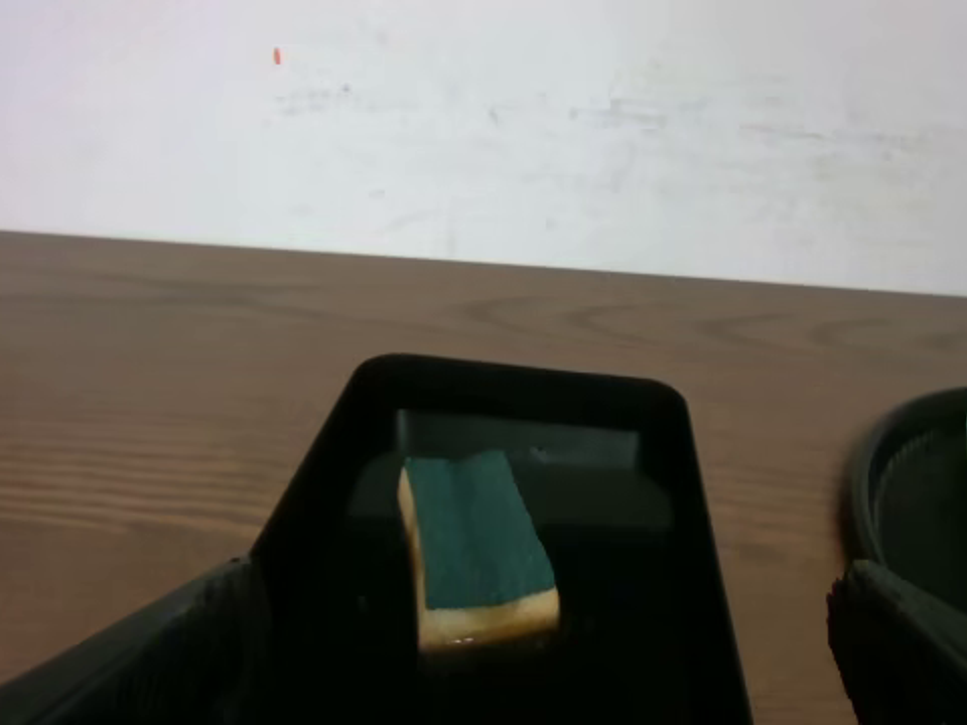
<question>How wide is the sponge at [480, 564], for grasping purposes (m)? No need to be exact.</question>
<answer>about 0.05 m</answer>
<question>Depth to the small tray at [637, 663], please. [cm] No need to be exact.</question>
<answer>about 27 cm</answer>
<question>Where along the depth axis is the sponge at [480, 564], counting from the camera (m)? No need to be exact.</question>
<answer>about 0.27 m</answer>
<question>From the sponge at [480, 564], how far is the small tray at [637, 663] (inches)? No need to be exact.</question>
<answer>about 3 in</answer>
